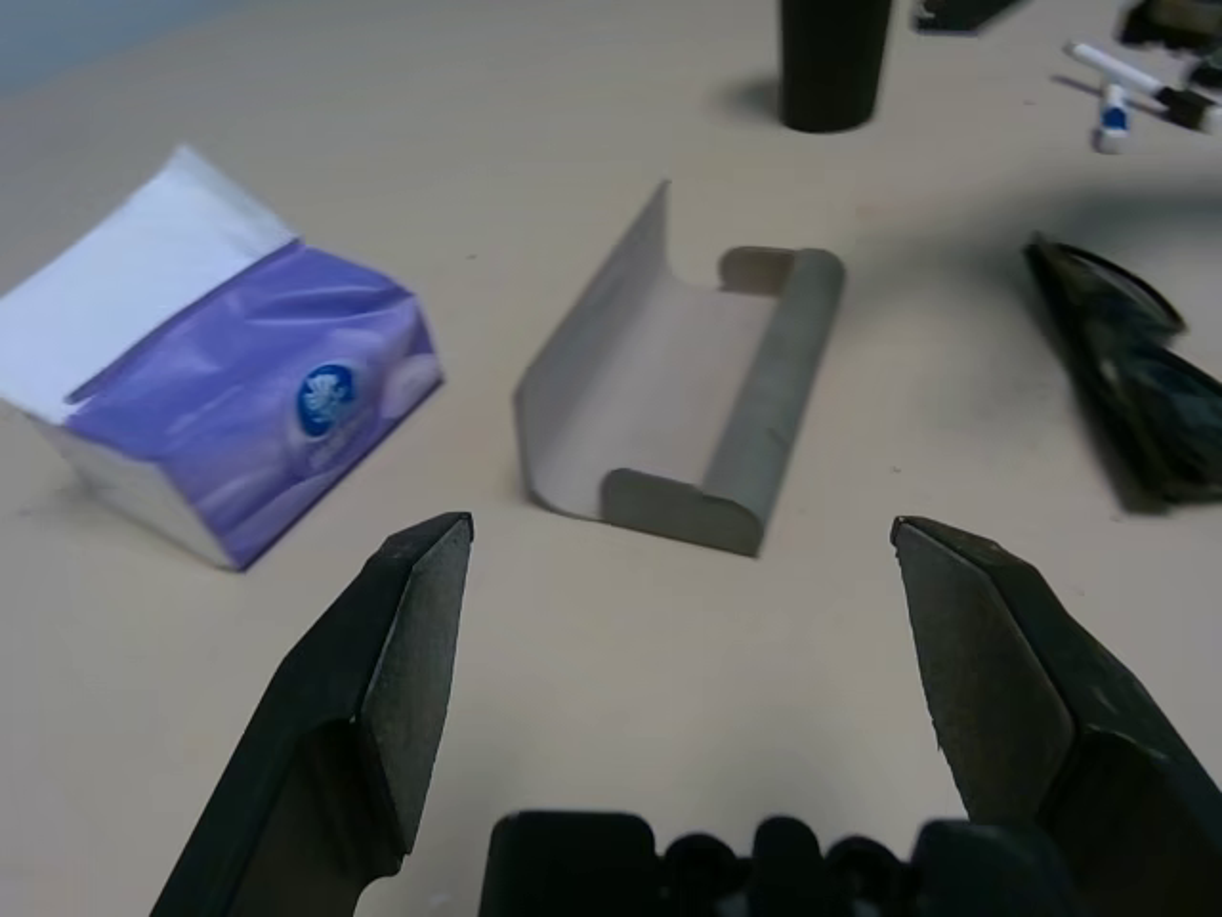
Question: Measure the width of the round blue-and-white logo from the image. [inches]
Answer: 1.0in.

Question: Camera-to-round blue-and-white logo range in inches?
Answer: 10.4in.

